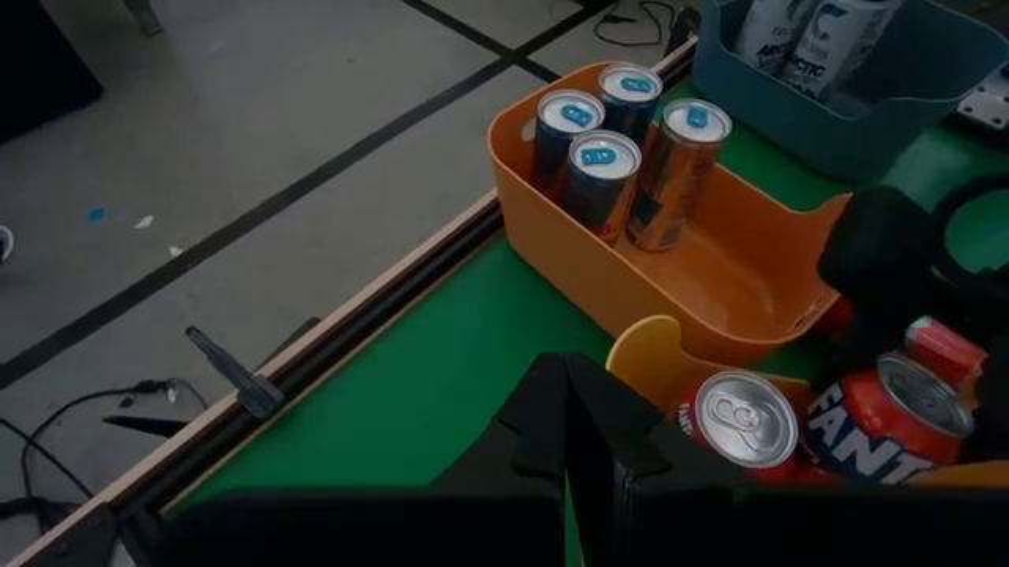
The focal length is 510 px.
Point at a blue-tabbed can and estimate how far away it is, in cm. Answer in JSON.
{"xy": [628, 81], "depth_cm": 42.1}
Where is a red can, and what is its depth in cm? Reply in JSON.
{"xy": [733, 410], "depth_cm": 27.2}
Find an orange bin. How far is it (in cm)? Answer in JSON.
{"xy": [733, 282], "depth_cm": 47.6}
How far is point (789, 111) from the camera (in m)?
0.539
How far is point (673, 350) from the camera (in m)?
0.325
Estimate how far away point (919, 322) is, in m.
0.268
